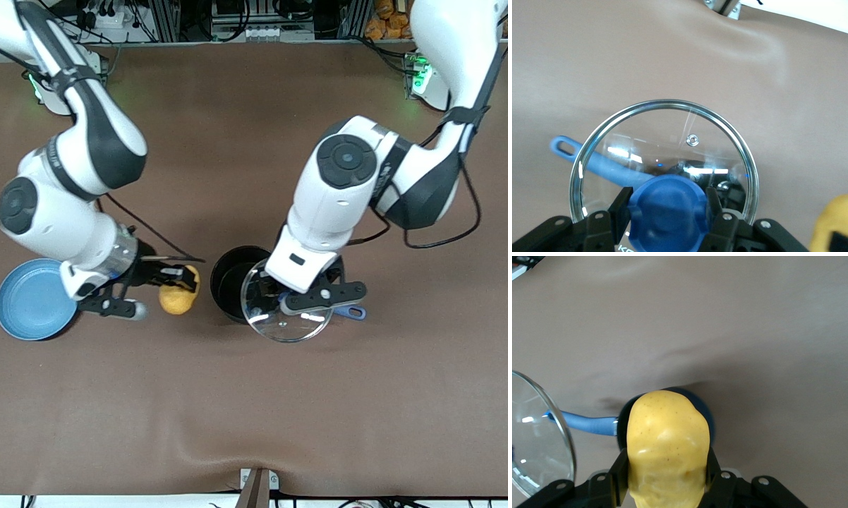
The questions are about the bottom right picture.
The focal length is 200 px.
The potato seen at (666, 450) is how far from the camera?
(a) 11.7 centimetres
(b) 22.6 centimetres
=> a
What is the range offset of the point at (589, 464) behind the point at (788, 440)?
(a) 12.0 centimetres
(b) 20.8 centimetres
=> b
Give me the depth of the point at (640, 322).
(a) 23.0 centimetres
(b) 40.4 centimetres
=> b
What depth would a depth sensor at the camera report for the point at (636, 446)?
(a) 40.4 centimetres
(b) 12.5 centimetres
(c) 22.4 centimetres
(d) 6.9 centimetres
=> b
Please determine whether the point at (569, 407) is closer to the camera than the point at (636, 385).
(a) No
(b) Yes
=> a
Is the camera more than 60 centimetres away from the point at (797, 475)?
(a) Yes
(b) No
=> b
